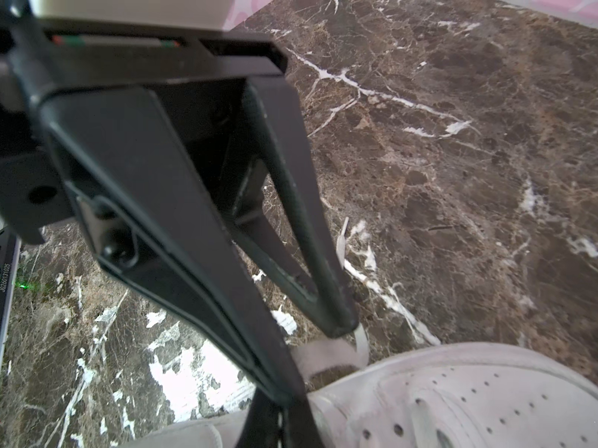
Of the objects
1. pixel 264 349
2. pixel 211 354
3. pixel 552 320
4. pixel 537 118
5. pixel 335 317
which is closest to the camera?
pixel 264 349

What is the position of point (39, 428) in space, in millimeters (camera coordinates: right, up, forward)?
(-250, -185, 219)

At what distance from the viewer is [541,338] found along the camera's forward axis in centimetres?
16.9

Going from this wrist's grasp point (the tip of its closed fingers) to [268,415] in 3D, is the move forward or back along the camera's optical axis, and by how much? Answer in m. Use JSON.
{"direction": "back", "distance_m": 0.029}

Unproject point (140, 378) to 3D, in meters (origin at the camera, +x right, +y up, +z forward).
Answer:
(-0.145, -0.133, 0.217)

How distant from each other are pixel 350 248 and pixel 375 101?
0.169 m

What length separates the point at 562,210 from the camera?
7.83 inches

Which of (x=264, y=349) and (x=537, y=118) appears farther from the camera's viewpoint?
(x=537, y=118)

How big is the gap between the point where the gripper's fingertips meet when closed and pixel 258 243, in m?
0.045

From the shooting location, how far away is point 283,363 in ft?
0.210

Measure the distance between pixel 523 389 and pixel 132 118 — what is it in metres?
0.179

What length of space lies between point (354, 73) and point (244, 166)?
0.292 metres

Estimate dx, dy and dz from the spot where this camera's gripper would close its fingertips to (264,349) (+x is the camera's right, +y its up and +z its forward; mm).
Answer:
(1, 22, -33)

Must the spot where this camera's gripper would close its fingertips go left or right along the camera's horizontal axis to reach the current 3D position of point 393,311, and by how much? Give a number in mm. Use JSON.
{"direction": "right", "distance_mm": 79}

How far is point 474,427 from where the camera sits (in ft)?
0.364

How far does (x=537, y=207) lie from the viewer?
204 millimetres

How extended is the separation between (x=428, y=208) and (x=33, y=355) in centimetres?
43.6

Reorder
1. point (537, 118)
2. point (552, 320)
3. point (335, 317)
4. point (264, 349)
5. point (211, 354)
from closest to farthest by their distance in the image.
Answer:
point (264, 349) → point (335, 317) → point (552, 320) → point (211, 354) → point (537, 118)

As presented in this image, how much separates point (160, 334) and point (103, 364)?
67mm

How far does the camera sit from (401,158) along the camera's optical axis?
0.251 metres

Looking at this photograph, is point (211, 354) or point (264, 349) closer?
point (264, 349)

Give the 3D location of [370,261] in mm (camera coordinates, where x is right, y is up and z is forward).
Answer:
(59, -30, 215)

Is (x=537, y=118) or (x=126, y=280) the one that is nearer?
(x=126, y=280)

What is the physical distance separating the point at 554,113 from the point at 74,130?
1.081 ft

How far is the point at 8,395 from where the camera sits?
9.54 inches

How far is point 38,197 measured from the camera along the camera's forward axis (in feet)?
0.249

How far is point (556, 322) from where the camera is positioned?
172 mm
